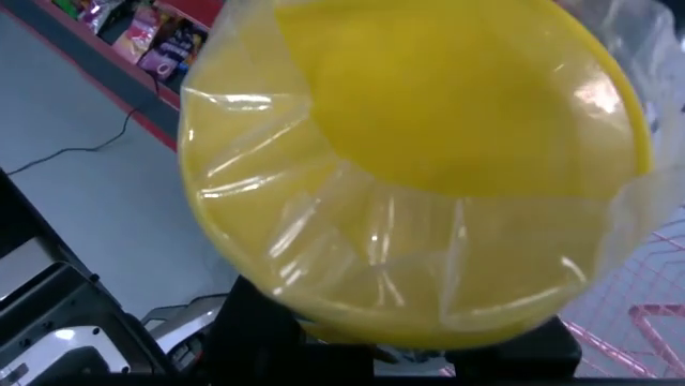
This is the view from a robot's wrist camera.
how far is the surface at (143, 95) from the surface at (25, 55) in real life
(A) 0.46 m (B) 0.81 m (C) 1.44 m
B
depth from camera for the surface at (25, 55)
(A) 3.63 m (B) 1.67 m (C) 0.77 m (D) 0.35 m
B
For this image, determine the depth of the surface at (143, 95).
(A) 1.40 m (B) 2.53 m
A
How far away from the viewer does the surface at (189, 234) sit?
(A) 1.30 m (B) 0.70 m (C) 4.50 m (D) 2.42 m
A
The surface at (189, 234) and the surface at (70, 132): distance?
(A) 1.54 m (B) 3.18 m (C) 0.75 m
C
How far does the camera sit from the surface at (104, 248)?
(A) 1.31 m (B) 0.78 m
A
